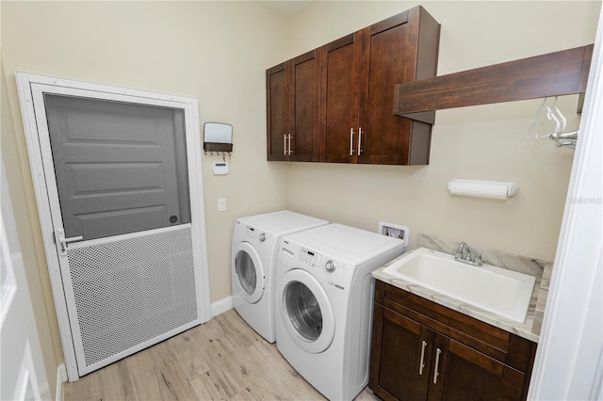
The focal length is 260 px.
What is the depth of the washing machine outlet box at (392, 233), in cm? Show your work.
Edges: (378, 224), (408, 238)
Real span ≈ 25.6 cm
Span in the image = √((408 - 378)² + (238 - 224)²) = 33 px
Depth = focal length × real span / span in the image = 260 × 25.6 / 33 = 201.7 cm
